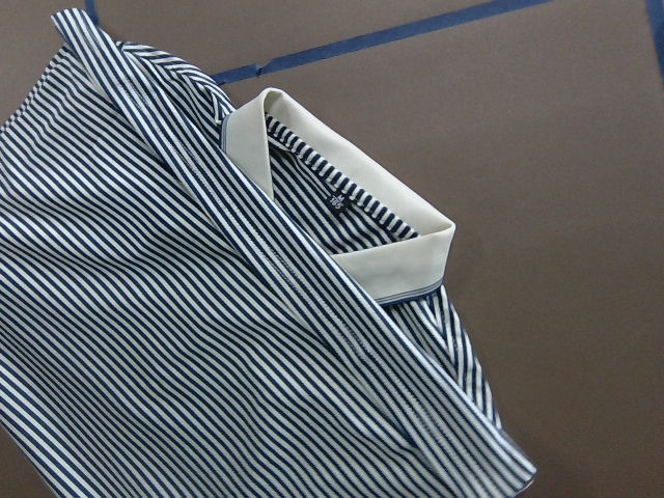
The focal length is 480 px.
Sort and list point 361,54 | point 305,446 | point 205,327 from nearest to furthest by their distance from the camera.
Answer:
1. point 305,446
2. point 205,327
3. point 361,54

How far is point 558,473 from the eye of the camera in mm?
307

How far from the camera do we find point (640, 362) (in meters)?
0.302

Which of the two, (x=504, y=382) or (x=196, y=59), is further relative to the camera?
(x=196, y=59)

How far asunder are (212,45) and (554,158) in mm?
256

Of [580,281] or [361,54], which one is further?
[361,54]

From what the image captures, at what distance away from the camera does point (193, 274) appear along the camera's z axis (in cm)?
32.1

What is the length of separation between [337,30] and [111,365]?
0.286 metres

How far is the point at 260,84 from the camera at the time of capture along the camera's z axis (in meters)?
0.351

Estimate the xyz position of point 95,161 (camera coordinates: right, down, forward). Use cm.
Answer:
(-16.6, -6.0, 33.6)

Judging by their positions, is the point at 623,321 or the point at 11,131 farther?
the point at 11,131

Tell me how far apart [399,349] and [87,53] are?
0.294 m

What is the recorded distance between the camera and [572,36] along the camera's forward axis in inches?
12.43

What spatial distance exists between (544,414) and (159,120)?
1.045ft

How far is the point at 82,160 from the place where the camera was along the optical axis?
33.9 centimetres

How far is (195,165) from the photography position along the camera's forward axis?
314 mm

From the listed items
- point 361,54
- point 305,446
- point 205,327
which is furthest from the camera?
point 361,54

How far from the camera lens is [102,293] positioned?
0.336 metres

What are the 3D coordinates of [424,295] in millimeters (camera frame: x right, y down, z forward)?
(55, 29, 289)

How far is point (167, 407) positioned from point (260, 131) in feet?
0.638

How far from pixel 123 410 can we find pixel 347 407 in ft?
0.524

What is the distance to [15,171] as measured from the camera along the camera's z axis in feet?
1.149

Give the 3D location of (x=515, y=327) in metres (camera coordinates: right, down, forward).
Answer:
(0.119, 0.053, 0.316)
